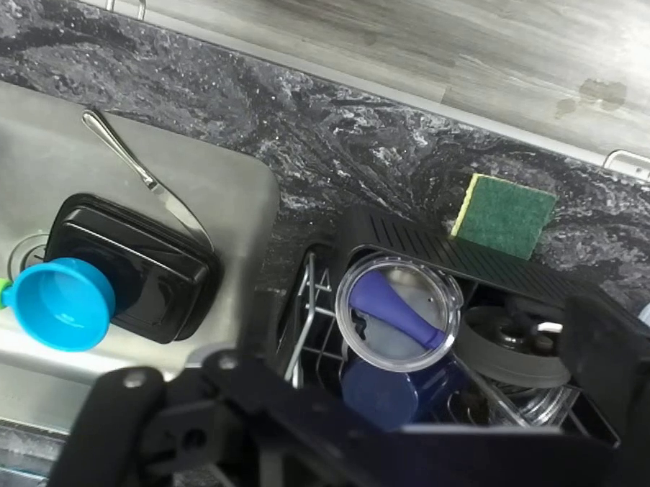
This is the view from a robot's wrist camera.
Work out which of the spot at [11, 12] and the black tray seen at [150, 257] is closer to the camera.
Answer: the spot at [11, 12]
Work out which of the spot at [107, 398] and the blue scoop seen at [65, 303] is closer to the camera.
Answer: the spot at [107, 398]
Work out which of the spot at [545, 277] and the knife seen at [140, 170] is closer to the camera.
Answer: the spot at [545, 277]
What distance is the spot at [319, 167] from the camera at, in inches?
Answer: The spot at [319, 167] sits about 19.7 in away.
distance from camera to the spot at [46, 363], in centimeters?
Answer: 74.7 cm or so.
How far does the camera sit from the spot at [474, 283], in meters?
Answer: Approximately 0.383 m.
